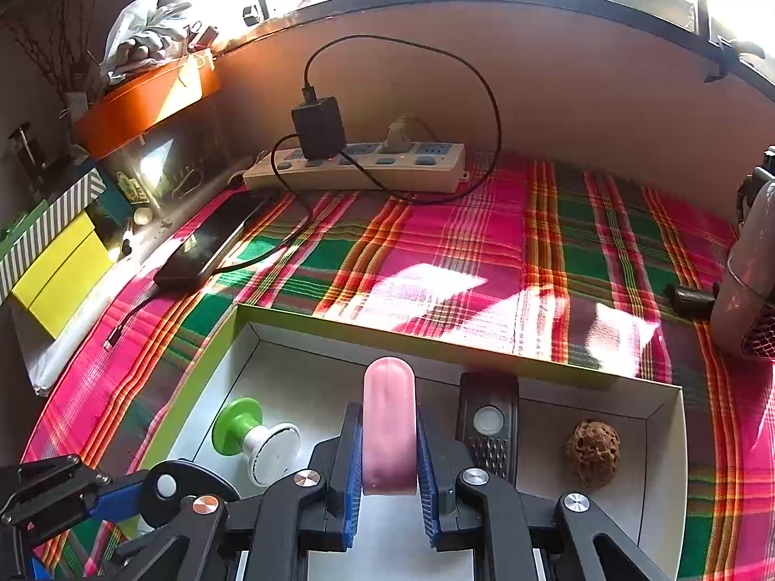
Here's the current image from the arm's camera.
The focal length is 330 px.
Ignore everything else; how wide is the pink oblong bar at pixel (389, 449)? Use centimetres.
About 1.7 cm.

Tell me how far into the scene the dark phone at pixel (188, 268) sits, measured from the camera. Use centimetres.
About 25.8 cm.

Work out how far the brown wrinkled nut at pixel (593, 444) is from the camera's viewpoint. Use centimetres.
About 11.1 cm.

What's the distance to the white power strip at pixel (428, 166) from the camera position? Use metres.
About 0.282 m.

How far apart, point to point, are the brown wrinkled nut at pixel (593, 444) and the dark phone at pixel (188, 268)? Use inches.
About 12.5 in.

